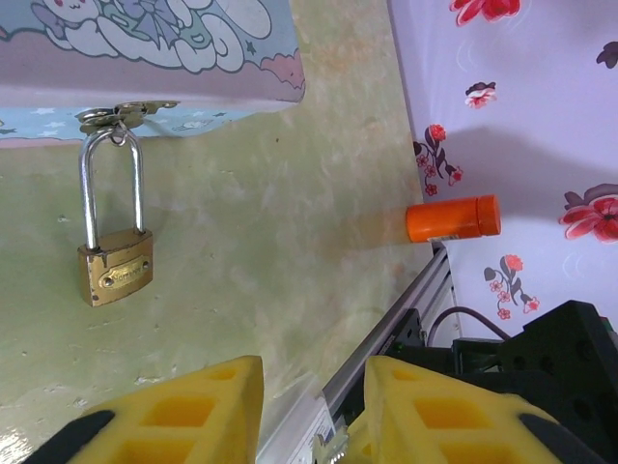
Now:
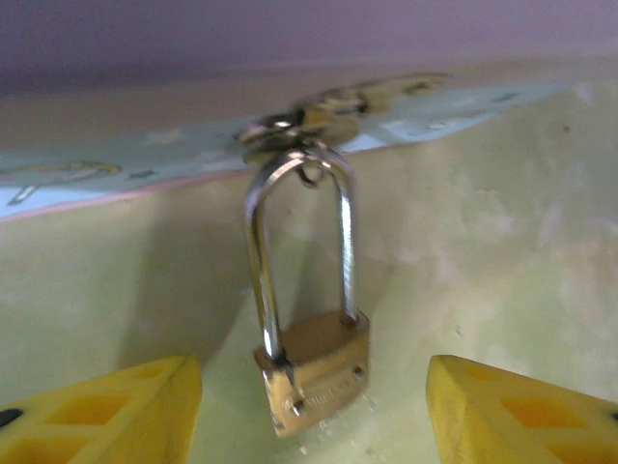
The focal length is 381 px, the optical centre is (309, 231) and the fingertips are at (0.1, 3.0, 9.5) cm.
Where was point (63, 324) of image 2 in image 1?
out of view
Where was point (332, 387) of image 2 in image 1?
[130, 271]
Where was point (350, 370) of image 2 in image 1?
[141, 262]
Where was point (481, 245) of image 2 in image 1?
[225, 204]
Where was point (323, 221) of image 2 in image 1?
[118, 180]
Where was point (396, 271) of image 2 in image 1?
[169, 215]
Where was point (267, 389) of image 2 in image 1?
[89, 268]
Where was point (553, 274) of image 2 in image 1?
[271, 226]
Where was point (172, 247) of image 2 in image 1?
[8, 186]
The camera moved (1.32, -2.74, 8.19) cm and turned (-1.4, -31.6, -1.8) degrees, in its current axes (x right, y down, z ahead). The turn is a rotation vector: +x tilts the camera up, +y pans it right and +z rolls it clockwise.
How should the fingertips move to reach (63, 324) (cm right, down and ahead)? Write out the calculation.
In image 1: out of view, so can't triangulate
Estimated depth: about 8.6 cm
Right of the camera = (x - centre x) * depth / focal length = (63 - 309) * 8.6 / 381 = -5.6 cm
Down from the camera = (y - centre y) * depth / focal length = (324 - 231) * 8.6 / 381 = 2.1 cm
Offset = (right, down, depth) - fingertips = (-5.6, 2.1, 8.6) - (0.1, 3.0, 9.5) = (-5.7, -0.9, -0.9) cm
Between the fingers? no
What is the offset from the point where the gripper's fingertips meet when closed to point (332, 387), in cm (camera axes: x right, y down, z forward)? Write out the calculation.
In image 1: (130, 271)
Lens distortion: small
Corrected for the turn = (130, 271) rotated by (1.4, 31.6, 1.8) degrees = (351, 256)
Disparity in y = 256 - 387 = -131 px
Pixels from centre = 256 - 231 = 25 px
Depth = (focal length * move down - pixels from centre * move ahead) / disparity = (381 * (-2.74) - 25 * 8.19) / (-131) = (-1043.94 - 204.75) / (-131) = -1248.69 / (-131) = 9.5 cm
Right of the camera = (x - centre x) * depth / focal length = (332 - 309) * 9.5 / 381 = 0.6 cm
Down from the camera = (y - centre y) * depth / focal length = (387 - 231) * 9.5 / 381 = 3.9 cm
Offset = (right, down, depth) - fingertips = (0.6, 3.9, 9.5) - (0.1, 3.0, 9.5) = (0.5, 0.9, 0.0) cm
Between the fingers? yes
